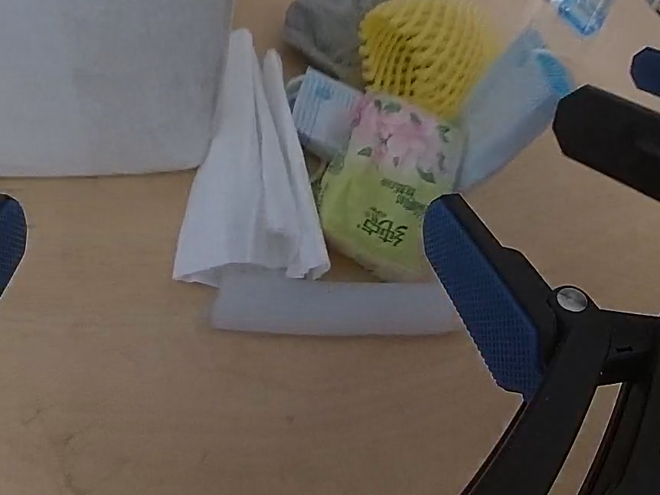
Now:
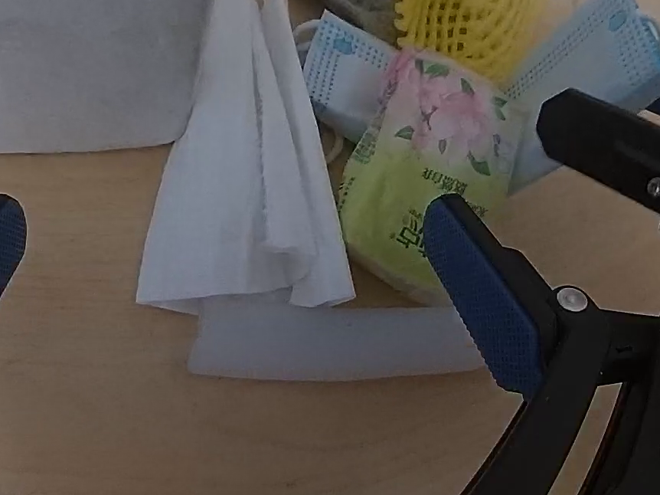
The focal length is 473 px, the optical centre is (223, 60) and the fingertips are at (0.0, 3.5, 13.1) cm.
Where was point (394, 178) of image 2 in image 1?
[358, 184]
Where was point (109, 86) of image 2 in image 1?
[155, 121]
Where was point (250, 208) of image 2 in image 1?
[254, 206]
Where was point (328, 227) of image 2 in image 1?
[309, 218]
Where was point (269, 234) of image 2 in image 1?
[267, 222]
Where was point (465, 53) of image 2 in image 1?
[416, 94]
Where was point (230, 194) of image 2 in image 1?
[239, 196]
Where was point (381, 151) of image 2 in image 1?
[348, 165]
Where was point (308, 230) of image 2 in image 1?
[296, 220]
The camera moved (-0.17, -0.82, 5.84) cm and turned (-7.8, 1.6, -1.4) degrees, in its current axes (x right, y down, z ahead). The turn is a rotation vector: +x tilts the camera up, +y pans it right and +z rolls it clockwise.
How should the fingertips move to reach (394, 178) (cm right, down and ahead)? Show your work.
In image 1: (358, 184)
Lens distortion: large, but it has little effect on this depth
With the camera's turn undone = (358, 184) rotated by (7.8, -1.6, 1.4) degrees = (338, 119)
Disparity in y = 119 - 178 = -59 px
Pixels from centre = 119 - 60 = 59 px
Depth = (focal length · move down - pixels from centre · move ahead) / disparity = (473 · (-0.82) - 59 · 5.84) / (-59) = (-387.86 - 344.56) / (-59) = -732.42 / (-59) = 12.4 cm
Right of the camera ≈ 4.8 cm
Down from the camera ≈ 3.3 cm
Offset = (right, down, depth) - fingertips = (4.8, 3.3, 12.4) - (0.0, 3.5, 13.1) = (4.8, -0.2, -0.7) cm
Between the fingers? maybe
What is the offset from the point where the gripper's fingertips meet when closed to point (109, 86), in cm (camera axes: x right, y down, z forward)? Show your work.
In image 1: (155, 121)
Lens distortion: small
With the camera's turn undone = (155, 121) rotated by (7.8, -1.6, 1.4) degrees = (141, 55)
Disparity in x = 141 - 109 = 32 px
Pixels from centre = 141 - 223 = -82 px
Depth = (focal length · move right - pixels from centre · move ahead) / disparity = (473 · (-0.17) - (-82) · 5.84) / 32 = (-80.41 - (-478.88)) / 32 = 398.47 / 32 = 12.5 cm
Right of the camera = (x - centre x) · depth / focal length = (109 - 223) · 12.5 / 473 = -3.0 cm
Down from the camera = (y - centre y) · depth / focal length = (86 - 60) · 12.5 / 473 = 0.7 cm
Offset = (right, down, depth) - fingertips = (-3.0, 0.7, 12.5) - (0.0, 3.5, 13.1) = (-3.0, -2.8, -0.6) cm
Between the fingers? no
